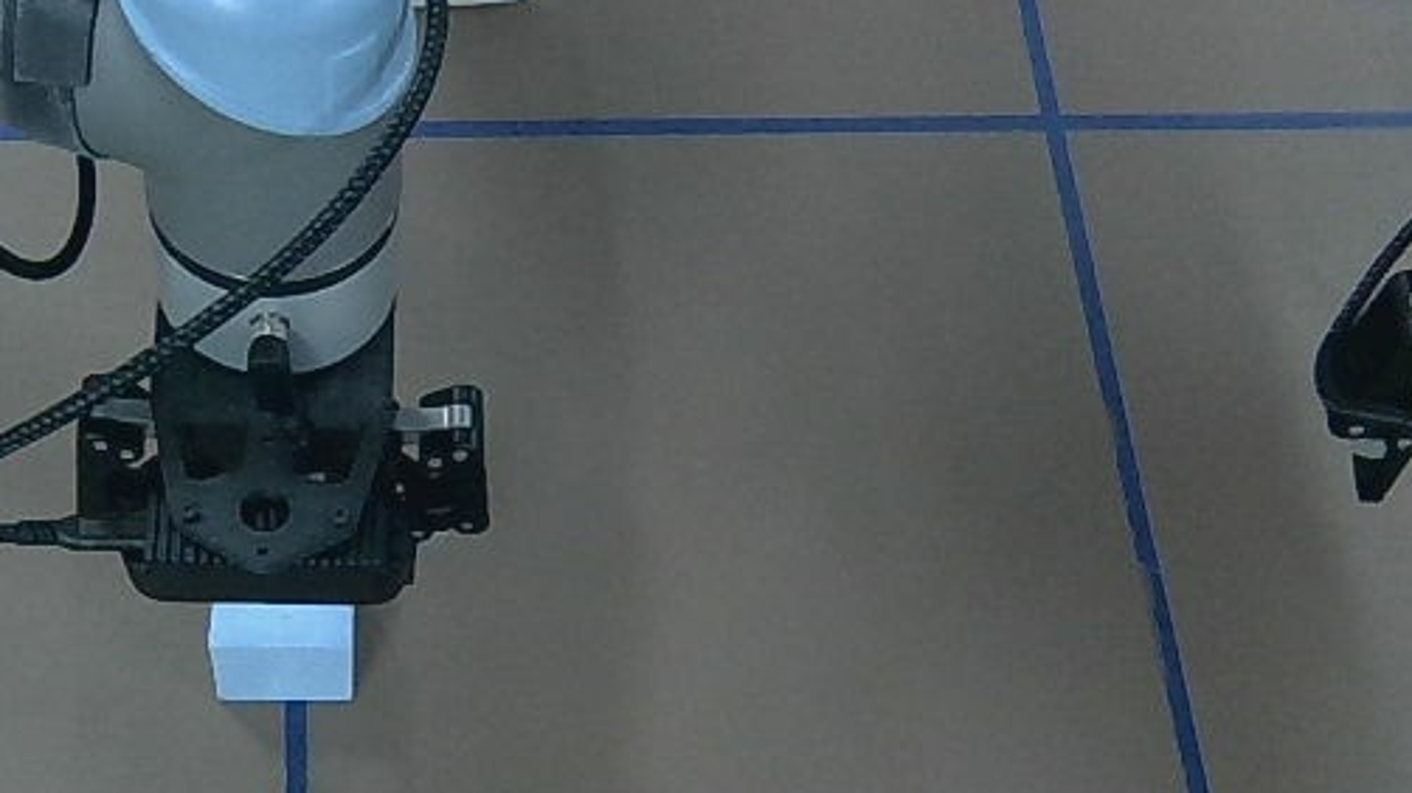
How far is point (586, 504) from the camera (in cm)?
91.9
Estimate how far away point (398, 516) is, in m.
0.715
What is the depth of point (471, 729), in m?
0.867
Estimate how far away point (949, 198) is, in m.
1.005
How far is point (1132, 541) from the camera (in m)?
0.925
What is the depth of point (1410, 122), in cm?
103.2
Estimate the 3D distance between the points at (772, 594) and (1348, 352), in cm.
31.2
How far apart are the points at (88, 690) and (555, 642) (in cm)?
21.2
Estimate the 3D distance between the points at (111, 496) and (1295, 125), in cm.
69.7
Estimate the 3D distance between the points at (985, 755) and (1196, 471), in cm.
19.0
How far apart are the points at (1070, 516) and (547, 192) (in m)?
0.306
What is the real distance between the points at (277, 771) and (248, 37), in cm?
43.0
